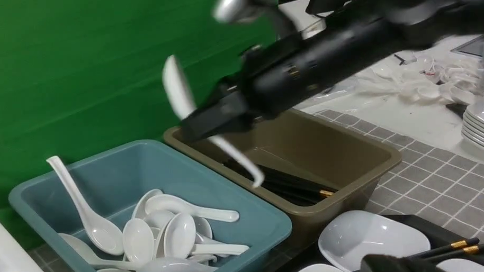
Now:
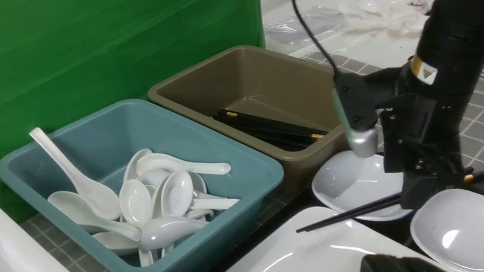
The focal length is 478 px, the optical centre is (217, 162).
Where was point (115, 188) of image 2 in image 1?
[120, 225]
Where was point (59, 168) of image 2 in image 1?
[70, 200]
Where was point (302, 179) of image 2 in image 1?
[309, 235]
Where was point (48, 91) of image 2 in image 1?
[69, 125]
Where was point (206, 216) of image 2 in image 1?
[209, 261]
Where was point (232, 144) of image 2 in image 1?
[243, 193]
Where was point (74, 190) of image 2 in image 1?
[81, 224]
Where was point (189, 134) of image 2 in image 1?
[200, 179]
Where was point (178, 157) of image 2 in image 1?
[187, 200]
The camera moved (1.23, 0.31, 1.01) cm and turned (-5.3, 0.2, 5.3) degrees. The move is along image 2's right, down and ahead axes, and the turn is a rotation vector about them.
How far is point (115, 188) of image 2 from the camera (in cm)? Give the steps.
In image 1: (120, 225)
Lens distortion: small
Corrected for the turn = (120, 225) rotated by (5.3, -0.2, -5.3) degrees = (123, 189)
Shift in x = 123 - 115 = 8 px, too small to triangulate
Depth by eye ≈ 68.6 cm
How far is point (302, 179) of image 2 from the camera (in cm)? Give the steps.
In image 1: (309, 235)
Lens distortion: small
Corrected for the turn = (309, 235) rotated by (5.3, -0.2, -5.3) degrees = (311, 182)
Shift in x = 311 - 302 = 9 px, too small to triangulate
Depth by eye ≈ 60.0 cm
